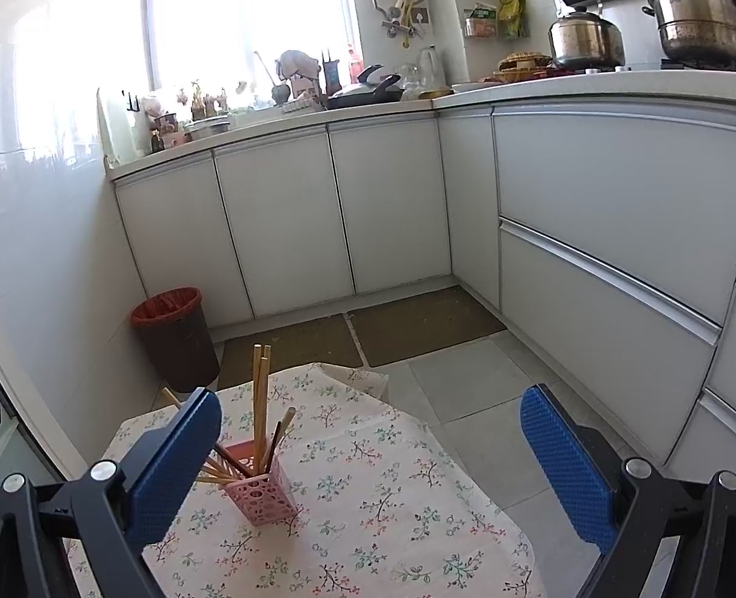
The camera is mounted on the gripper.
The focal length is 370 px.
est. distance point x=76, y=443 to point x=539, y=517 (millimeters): 1032
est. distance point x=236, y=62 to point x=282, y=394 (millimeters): 1681
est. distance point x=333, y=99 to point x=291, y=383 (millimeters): 1128
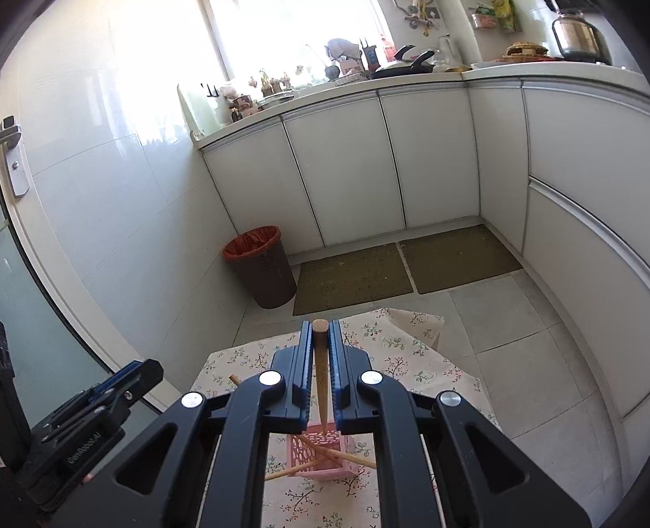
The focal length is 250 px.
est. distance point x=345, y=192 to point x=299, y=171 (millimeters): 216
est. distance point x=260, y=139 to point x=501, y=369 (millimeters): 1198
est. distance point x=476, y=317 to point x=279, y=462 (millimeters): 733
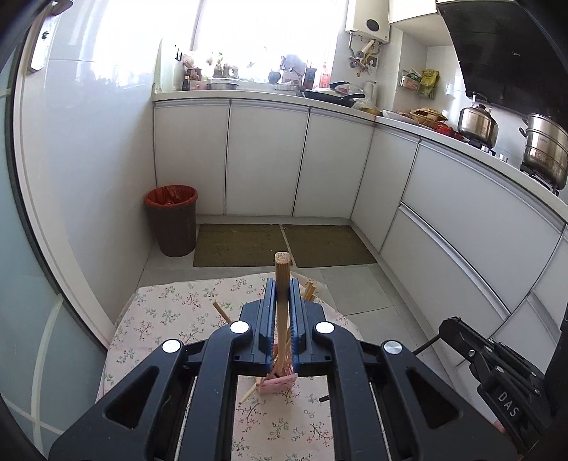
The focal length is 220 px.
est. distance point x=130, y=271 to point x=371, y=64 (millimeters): 2101
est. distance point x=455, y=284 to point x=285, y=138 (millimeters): 1023
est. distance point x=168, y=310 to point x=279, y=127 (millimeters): 945
